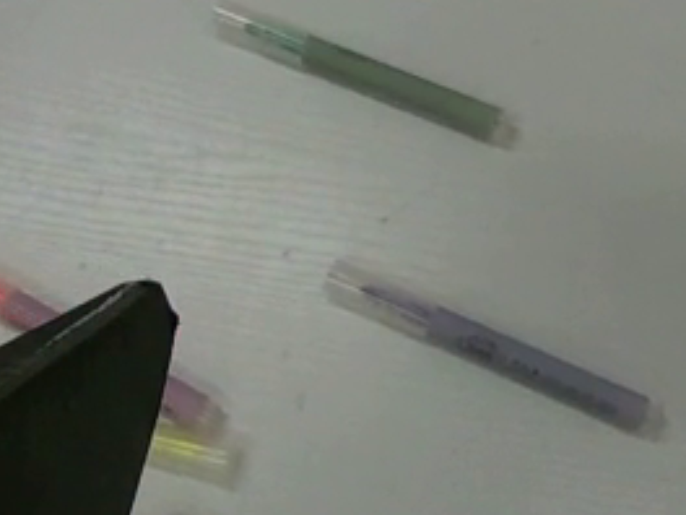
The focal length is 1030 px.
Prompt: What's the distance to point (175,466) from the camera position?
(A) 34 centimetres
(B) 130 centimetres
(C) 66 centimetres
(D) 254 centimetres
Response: A

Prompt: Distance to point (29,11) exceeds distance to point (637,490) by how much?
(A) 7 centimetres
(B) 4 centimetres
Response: A

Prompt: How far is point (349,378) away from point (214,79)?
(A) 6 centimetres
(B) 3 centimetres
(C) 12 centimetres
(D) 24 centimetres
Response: C

